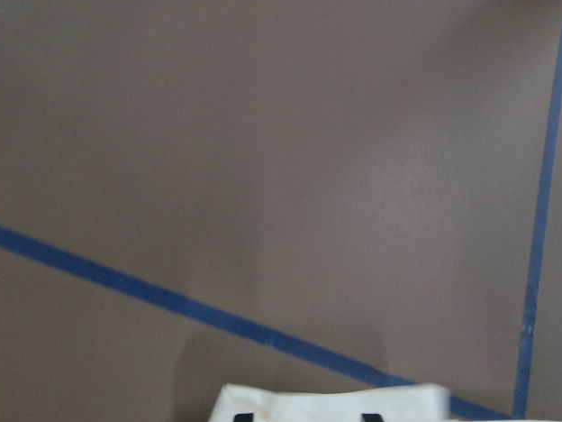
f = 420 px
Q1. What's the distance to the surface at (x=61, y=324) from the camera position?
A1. 21.6 cm

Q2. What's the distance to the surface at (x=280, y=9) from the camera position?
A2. 29.7 cm

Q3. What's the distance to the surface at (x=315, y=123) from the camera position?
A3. 28.1 cm

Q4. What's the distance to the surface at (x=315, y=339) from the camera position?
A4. 24.3 cm

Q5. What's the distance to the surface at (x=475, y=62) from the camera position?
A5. 32.8 cm

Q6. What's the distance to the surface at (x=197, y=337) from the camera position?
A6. 22.9 cm

